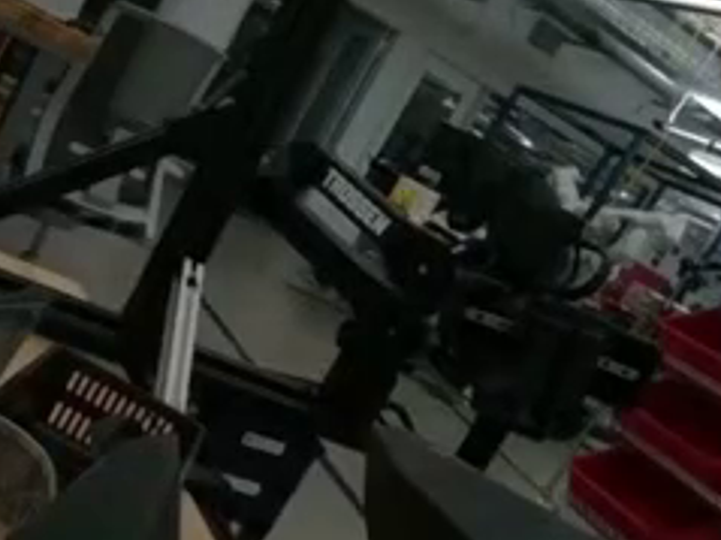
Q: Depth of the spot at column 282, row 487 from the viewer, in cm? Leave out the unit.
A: 85.5
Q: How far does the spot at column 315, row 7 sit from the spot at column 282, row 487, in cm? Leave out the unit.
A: 40.5
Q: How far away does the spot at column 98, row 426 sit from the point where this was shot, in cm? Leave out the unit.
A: 52.3
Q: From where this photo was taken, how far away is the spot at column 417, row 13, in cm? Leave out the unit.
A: 502.4
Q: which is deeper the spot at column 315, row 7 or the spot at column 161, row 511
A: spot at column 315, row 7
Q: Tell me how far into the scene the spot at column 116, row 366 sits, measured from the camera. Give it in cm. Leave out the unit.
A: 77.4
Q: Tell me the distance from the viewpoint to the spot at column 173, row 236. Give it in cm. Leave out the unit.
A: 75.4
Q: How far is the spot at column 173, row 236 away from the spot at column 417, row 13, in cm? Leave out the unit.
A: 446.6
